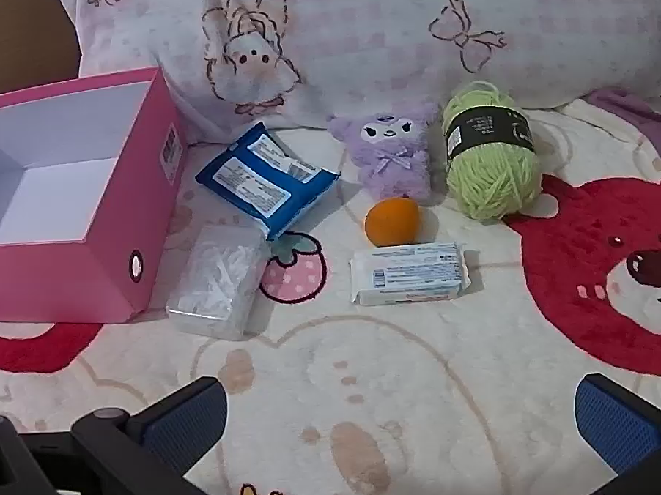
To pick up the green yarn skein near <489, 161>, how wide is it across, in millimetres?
~76 mm

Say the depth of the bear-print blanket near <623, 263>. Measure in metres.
~0.421 m

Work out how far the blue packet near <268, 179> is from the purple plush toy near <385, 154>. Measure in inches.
~4.2 in

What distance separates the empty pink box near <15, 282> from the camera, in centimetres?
~36.3 cm

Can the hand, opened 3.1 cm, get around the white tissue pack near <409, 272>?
no

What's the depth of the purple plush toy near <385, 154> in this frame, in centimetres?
~46.9 cm

